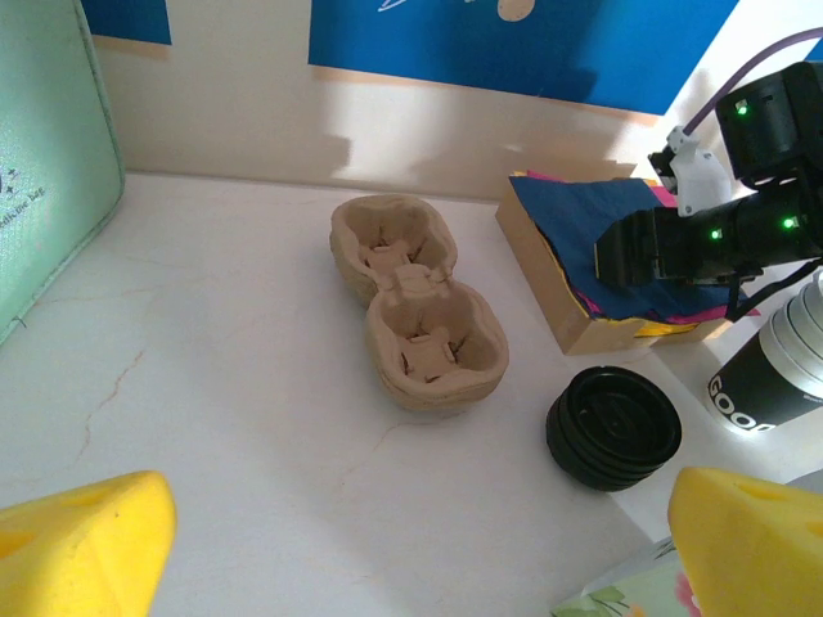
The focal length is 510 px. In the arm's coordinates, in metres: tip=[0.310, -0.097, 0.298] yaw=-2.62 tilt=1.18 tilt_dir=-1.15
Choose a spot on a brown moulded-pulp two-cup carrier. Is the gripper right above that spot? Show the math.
Brown moulded-pulp two-cup carrier: at (409, 301)
Where the gripper would land: below the picture
Gap right in the picture ≈ 0.043 m
Gap up in the picture ≈ 0.243 m
Picture right, in the arm's axes = (cos(yaw), sin(yaw)) = (cos(-2.62), sin(-2.62)) = (-0.867, -0.498)
Picture up, in the arm's axes = (-sin(yaw), cos(yaw)) = (0.498, -0.867)
Move = gap right × picture right + gap up × picture up = 0.043 × (-0.867, -0.498) + 0.243 × (0.498, -0.867) = (0.084, -0.232) m
Target = tip + move = (0.310, -0.097) + (0.084, -0.232) = (0.394, -0.329) m
Distance to move = √(0.084² + (-0.232)²) = 0.247 m
Lined up (within 0.02 m)? 0.247 ≥ 0.02, so no
